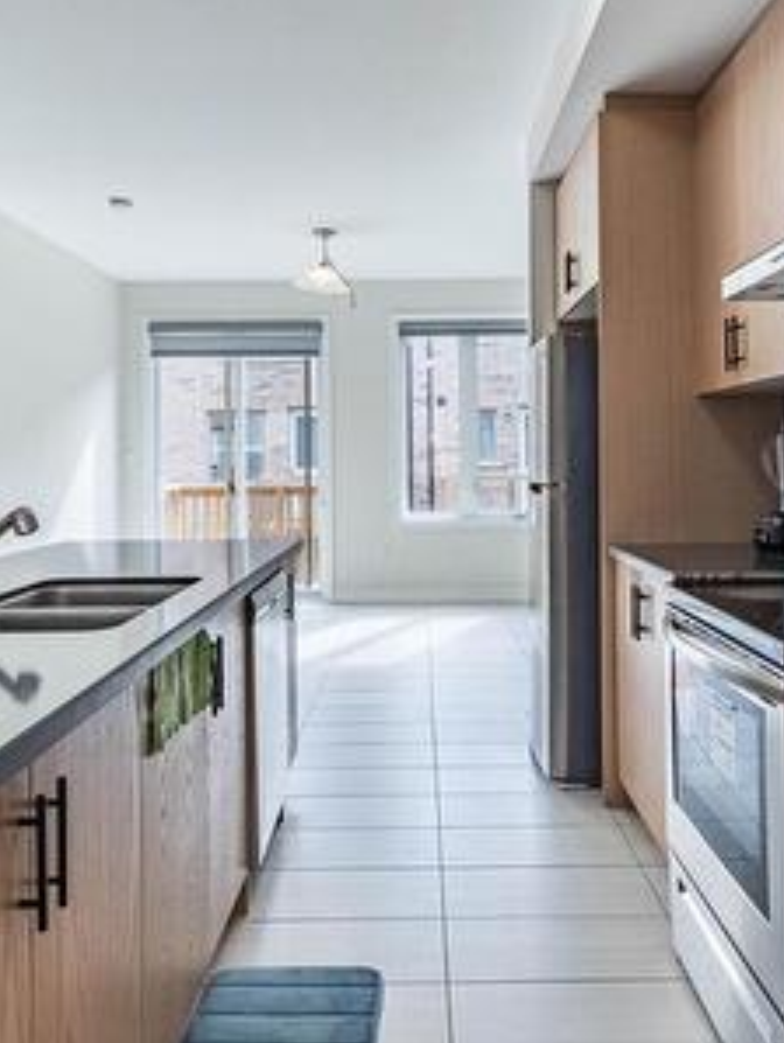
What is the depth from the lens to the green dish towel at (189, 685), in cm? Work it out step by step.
Edge pixels: (220, 635), (147, 755)
Physical size across the view ≈ 25.2 cm
Size in the image = √((220 − 147)² + (755 − 635)²) = 140 px
Focal length ≈ 1130 px
Depth = focal length × physical size / size in the image = 1130 × 25.2 / 140 = 203.4 cm
